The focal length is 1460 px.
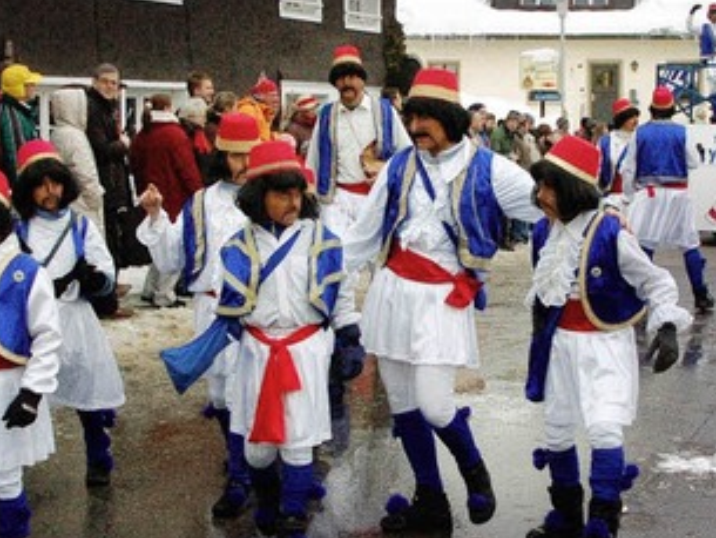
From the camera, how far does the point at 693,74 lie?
74.0 feet

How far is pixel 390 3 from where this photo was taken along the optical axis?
26.5m

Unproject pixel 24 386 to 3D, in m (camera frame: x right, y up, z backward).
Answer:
(-1.30, -0.46, -5.87)

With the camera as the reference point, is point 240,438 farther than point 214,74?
No

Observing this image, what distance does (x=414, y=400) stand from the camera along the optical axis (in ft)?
21.9

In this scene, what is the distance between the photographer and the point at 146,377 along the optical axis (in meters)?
10.8

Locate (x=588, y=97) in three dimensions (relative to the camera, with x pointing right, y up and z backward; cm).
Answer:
(743, 555, -4672)

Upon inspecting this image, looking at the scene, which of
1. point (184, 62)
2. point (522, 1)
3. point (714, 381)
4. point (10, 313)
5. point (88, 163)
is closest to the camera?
point (10, 313)

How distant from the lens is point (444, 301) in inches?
257

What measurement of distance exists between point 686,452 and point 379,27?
18585mm

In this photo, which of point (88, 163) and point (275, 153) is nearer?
point (275, 153)

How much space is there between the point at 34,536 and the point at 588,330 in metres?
2.71

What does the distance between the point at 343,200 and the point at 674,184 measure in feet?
15.5

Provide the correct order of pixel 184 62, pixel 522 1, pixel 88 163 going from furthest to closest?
pixel 522 1
pixel 184 62
pixel 88 163

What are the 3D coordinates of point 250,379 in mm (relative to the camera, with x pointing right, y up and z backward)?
(-465, -479, -6425)

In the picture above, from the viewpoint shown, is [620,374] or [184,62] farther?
[184,62]

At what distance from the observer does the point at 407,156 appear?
687cm

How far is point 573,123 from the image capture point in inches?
1862

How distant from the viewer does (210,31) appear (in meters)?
21.1

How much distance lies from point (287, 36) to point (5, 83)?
36.9 feet

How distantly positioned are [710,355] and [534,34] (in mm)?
36107

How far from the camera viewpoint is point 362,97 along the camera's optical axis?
10.1 metres

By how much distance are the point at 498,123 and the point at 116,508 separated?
17757 millimetres
